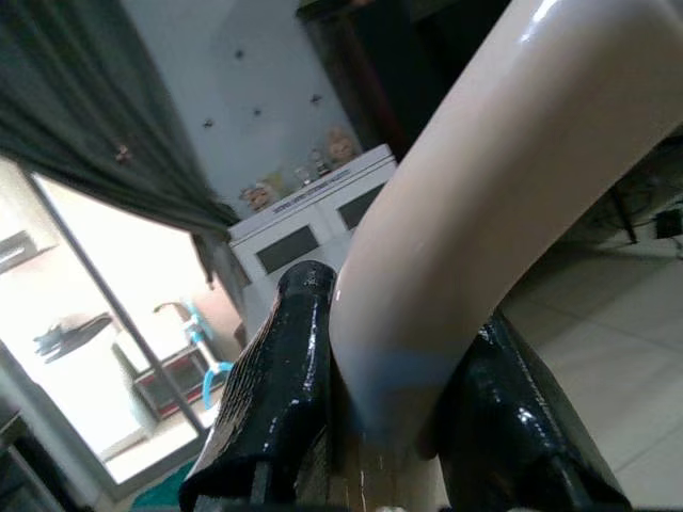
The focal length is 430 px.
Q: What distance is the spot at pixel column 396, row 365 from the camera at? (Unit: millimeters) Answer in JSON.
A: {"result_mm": 60}
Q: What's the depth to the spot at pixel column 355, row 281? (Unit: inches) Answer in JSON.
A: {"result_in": 2.4}
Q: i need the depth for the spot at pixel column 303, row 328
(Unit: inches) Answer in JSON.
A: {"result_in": 2.5}
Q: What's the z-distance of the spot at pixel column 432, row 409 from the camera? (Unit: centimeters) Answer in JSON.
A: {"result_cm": 6.5}
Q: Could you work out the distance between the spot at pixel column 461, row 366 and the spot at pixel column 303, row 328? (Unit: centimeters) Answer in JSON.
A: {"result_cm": 2.3}
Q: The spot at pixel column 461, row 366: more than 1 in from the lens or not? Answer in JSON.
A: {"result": true}
